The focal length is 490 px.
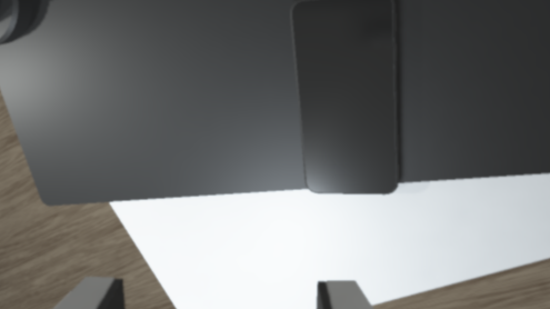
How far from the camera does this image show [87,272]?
180.9 centimetres

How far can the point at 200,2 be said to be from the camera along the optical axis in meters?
0.382

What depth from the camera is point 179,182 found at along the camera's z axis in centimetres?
44.4

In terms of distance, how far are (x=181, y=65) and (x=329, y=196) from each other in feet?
0.537

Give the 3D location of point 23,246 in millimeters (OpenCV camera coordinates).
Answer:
(-968, 353, 1850)

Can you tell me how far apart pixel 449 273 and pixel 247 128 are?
20.5 centimetres

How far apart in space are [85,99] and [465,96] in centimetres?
31.8

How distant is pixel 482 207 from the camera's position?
382 mm

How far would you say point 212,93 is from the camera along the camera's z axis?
15.96 inches

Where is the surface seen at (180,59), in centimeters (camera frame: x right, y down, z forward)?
(-7.8, -7.8, 40.3)

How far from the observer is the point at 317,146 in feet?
1.274

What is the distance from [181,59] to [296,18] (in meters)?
0.103

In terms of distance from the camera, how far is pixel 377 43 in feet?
1.151

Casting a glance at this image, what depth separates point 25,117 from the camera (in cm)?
46.5

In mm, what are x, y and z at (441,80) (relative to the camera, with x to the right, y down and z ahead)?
(118, -52, 356)

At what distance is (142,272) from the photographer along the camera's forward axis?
1.735 metres
